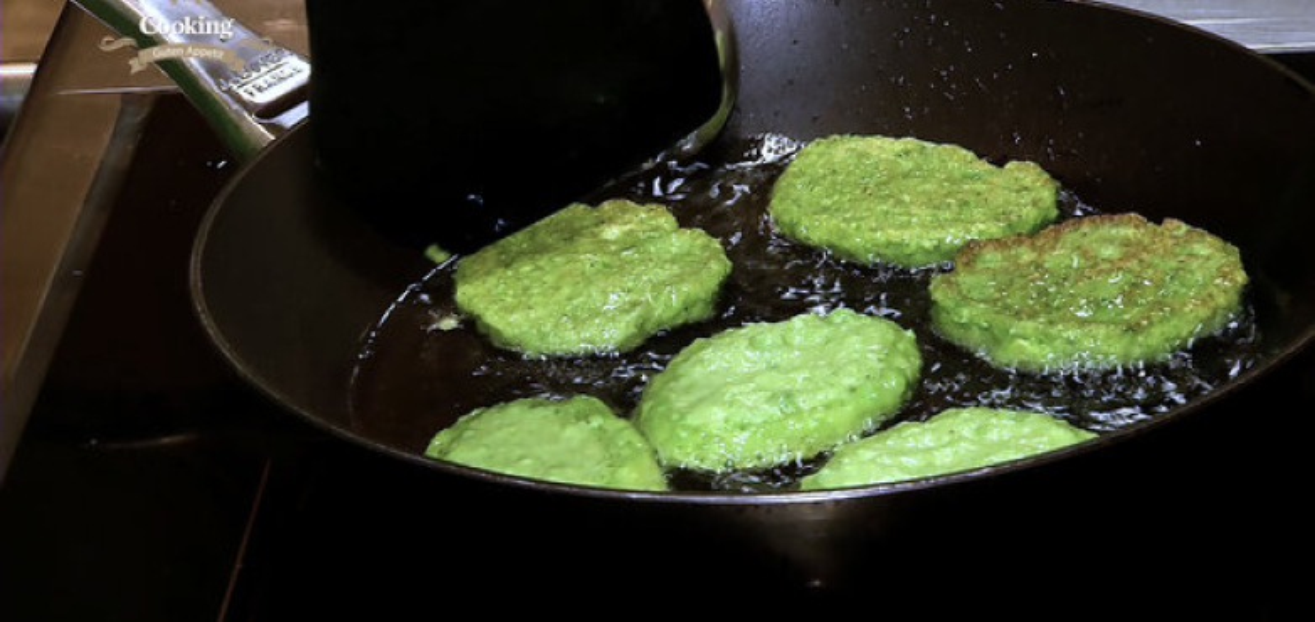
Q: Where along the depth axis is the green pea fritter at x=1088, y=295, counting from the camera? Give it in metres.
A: 0.528 m
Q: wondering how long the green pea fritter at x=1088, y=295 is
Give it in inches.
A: 3.1 in
